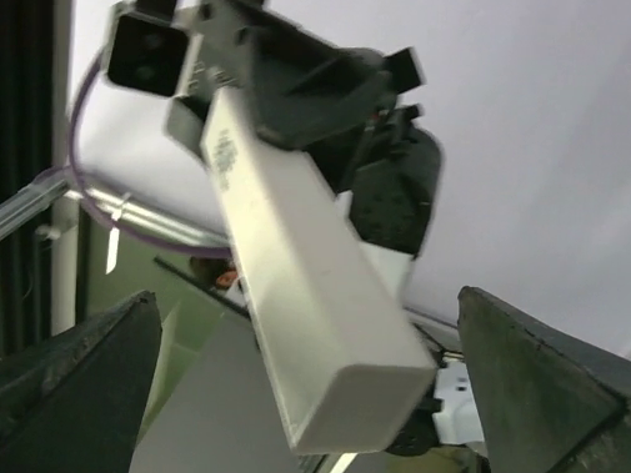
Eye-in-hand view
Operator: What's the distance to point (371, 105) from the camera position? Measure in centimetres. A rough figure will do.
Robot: Estimated at 23 cm.
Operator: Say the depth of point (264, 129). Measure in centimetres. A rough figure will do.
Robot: That's 18 cm.
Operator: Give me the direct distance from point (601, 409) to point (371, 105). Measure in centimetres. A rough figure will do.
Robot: I get 17 cm.
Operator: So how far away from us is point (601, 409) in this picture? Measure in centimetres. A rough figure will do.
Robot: 8 cm, roughly.
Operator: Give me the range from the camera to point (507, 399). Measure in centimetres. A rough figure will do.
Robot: I'd say 11 cm.
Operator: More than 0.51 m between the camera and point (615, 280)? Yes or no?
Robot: yes
